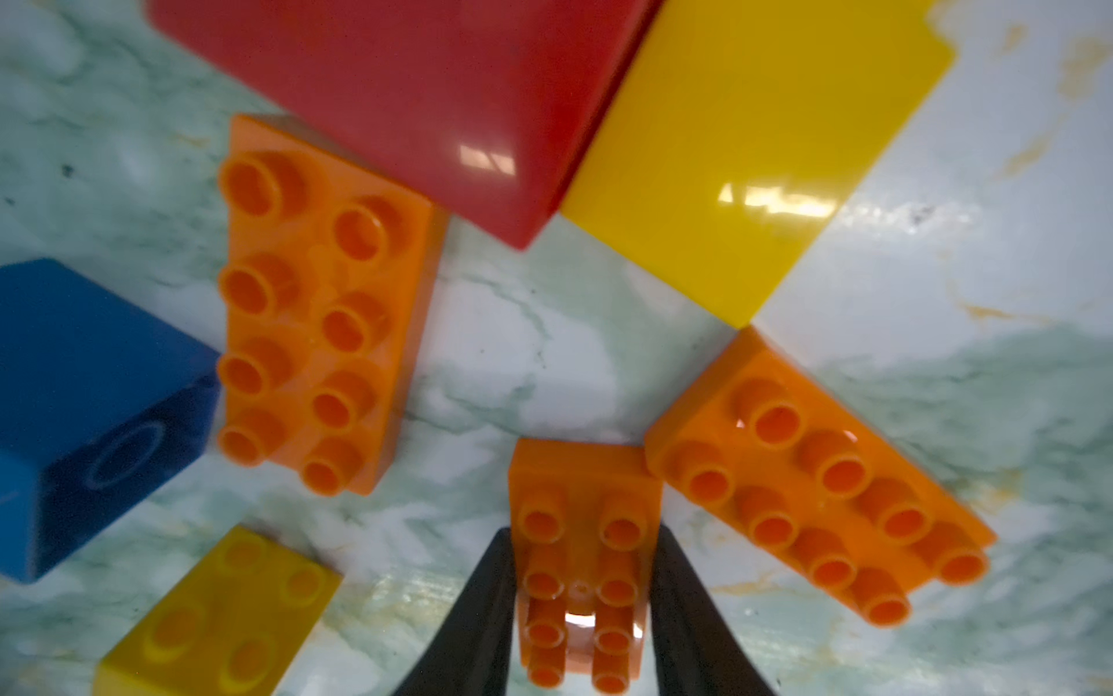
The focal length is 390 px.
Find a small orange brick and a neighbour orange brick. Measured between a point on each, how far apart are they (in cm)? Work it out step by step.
Small orange brick: pixel (581, 573), depth: about 8.5 cm
Neighbour orange brick: pixel (813, 482), depth: about 7.2 cm
Offset across the image: about 4.9 cm
Depth offset = 8.5 - 7.2 = 1.3 cm
Total distance = sqrt(offset across the image^2 + depth offset^2) = sqrt(4.9^2 + 1.3^2) = 5.1 cm
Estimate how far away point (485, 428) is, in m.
0.086
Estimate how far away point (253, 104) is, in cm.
6.5
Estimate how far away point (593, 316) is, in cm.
7.4
